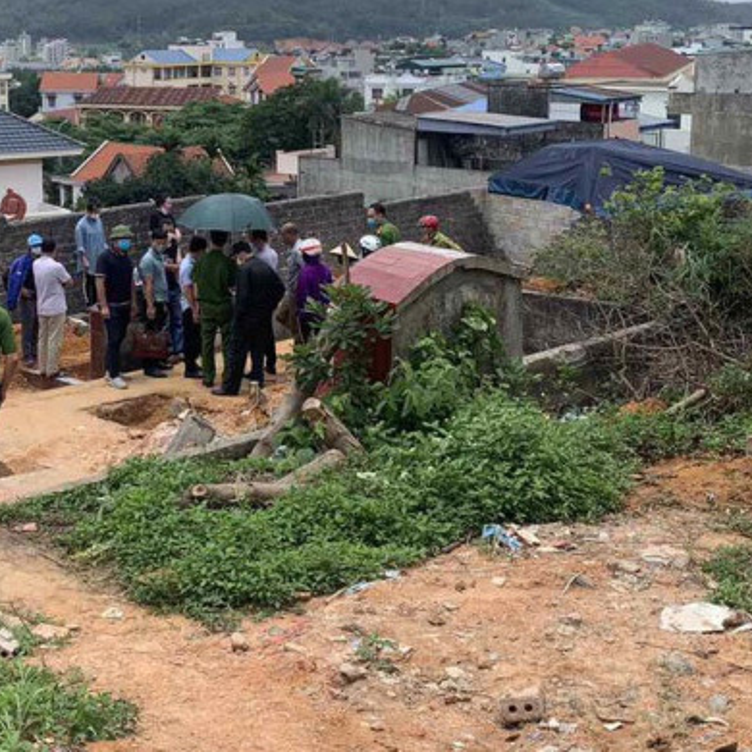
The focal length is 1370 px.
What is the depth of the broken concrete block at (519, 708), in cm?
508.6
